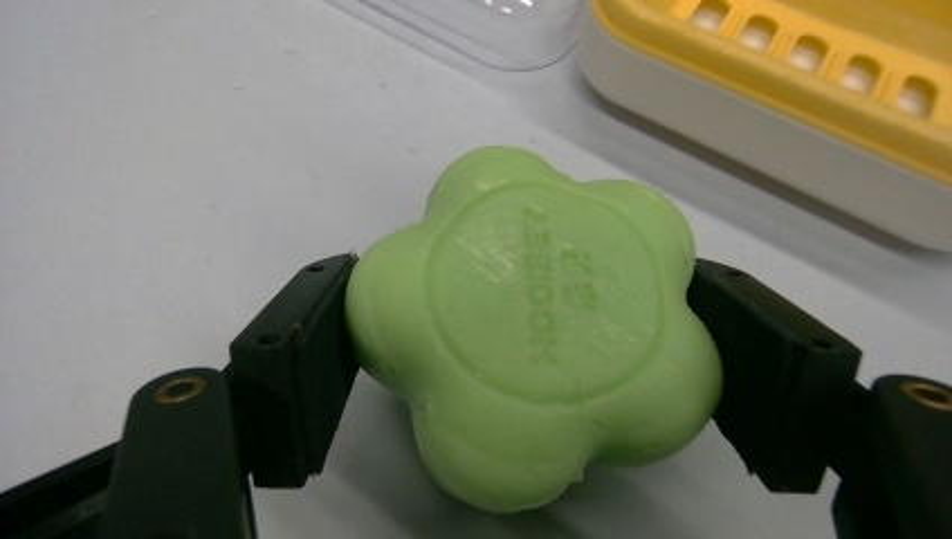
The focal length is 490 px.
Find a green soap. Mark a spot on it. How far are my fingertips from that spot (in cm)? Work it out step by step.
Where the fingertips would meet: pixel (513, 297), depth ~ 11.2 cm
Green soap: pixel (526, 329), depth ~ 7.0 cm
Ahead = object depth - fingertip depth = 7.0 - 11.2 = -4.2 cm
Right of the fingertips ~ -0.1 cm
Down from the fingertips ~ 0.2 cm
Straight-line distance = sqrt(ahead**2 + right**2 + down**2) = sqrt((-4.2)**2 + (-0.1)**2 + 0.2**2) = 4.2 cm
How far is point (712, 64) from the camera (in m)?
0.124
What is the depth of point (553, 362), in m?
0.069
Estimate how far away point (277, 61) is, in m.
0.164
